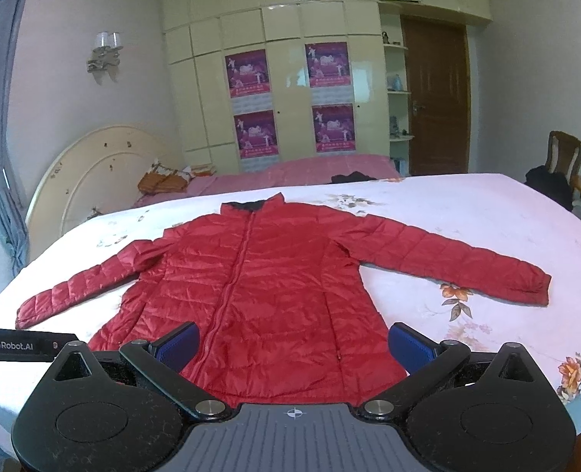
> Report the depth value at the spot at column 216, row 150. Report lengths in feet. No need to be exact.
around 9 ft
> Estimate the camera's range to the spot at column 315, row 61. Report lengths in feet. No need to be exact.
around 7 ft
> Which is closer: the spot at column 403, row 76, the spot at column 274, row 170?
the spot at column 274, row 170
